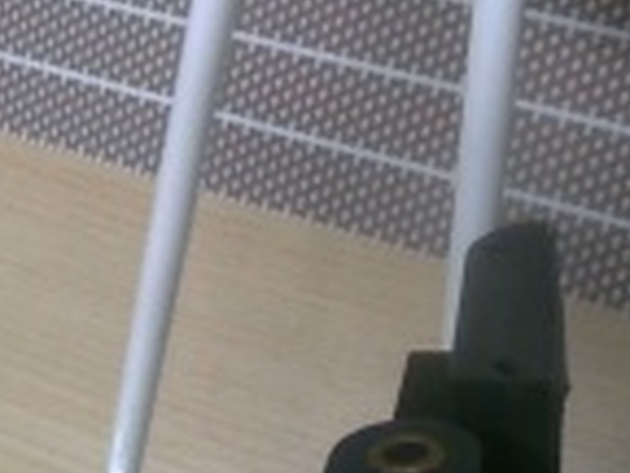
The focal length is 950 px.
Question: Which one is closer up, the spot at pixel (400, 177) or the spot at pixel (500, 243)?
Answer: the spot at pixel (500, 243)

Question: What distance is the spot at pixel (549, 335) from the camera at?
Answer: 3.0 in

Question: depth from camera for the spot at pixel (54, 256)
Answer: 6.9 in

Question: Which is the far one, the spot at pixel (487, 229) or the spot at pixel (234, 308)?
Answer: the spot at pixel (234, 308)

Question: How far from the spot at pixel (487, 229) is the spot at pixel (234, 308)?
Answer: 2.9 in

Question: If you measured straight from the spot at pixel (400, 177) to the spot at pixel (54, 256) with a ruler, what would you get?
Answer: 2.5 in

